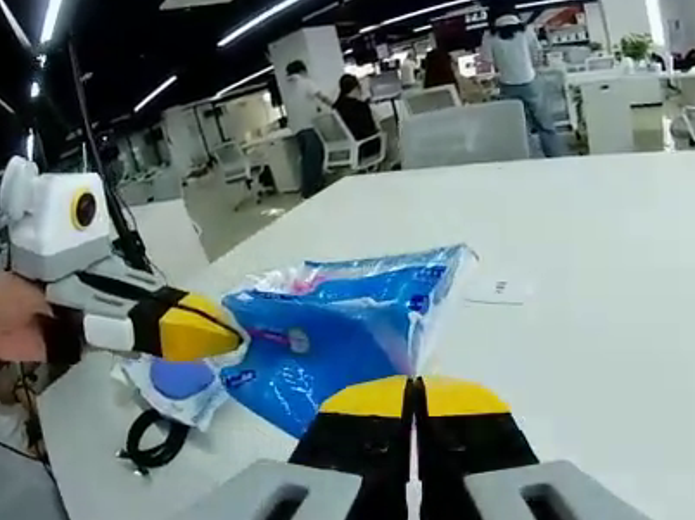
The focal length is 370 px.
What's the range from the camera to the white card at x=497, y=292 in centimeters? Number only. 46
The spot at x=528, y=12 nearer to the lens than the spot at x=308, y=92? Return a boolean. false
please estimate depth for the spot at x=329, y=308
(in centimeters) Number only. 17
